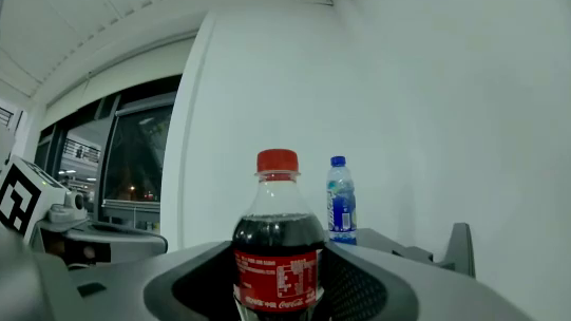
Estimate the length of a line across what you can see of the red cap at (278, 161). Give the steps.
True size ≈ 2.5 cm
Opposite edges: (258, 161), (297, 161)
Size in pixels = 297 - 258 = 39 px
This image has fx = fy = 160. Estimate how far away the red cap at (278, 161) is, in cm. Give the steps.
Distance = focal length * true size / size in pixels = 160 * 2.5 / 39 = 10.3 cm
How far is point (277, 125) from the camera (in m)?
0.67
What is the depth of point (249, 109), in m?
0.69
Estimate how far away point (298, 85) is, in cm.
71.1
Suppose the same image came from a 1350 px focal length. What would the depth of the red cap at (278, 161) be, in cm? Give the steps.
Distance = focal length * true size / size in pixels = 1350 * 2.5 / 39 = 86.5 cm
